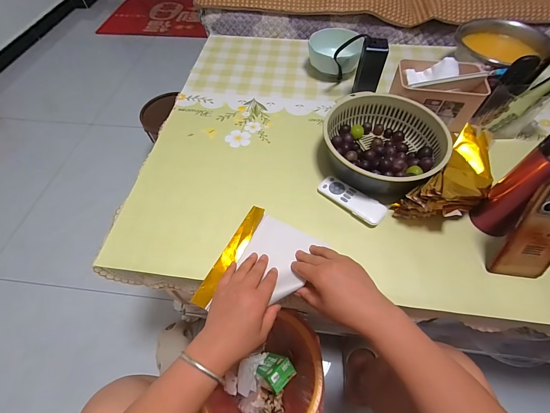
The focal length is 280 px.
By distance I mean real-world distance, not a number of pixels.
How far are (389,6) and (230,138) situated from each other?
1008 millimetres

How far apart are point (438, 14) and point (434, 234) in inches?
42.81

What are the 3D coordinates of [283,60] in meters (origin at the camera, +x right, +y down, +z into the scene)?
(0.023, -0.413, 0.780)

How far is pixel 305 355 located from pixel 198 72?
0.77 meters

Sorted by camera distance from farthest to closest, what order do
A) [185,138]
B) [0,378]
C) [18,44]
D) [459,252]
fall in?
[18,44] → [0,378] → [185,138] → [459,252]

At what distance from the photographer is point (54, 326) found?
1.00m

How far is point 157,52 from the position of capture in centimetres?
200.9

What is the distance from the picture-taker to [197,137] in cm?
61.9

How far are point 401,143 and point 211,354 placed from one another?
517 millimetres

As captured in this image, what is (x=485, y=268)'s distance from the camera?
0.44 m

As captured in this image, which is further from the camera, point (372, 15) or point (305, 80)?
point (372, 15)

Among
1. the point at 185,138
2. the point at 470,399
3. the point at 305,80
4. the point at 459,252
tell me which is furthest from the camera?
the point at 305,80

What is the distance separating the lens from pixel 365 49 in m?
0.58

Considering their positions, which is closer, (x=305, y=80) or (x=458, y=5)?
(x=305, y=80)

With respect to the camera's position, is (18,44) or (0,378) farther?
(18,44)

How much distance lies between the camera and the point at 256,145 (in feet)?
2.00

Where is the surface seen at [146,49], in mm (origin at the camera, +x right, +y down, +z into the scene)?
(-944, -1147, 2024)

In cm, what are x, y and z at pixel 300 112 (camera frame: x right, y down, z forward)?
(6.1, -22.6, 66.4)

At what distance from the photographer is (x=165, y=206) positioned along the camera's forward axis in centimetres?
54.3

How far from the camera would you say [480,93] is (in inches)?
21.36

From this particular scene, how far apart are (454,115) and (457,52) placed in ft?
0.86

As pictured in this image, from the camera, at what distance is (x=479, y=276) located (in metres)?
0.44

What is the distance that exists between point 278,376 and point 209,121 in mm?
595
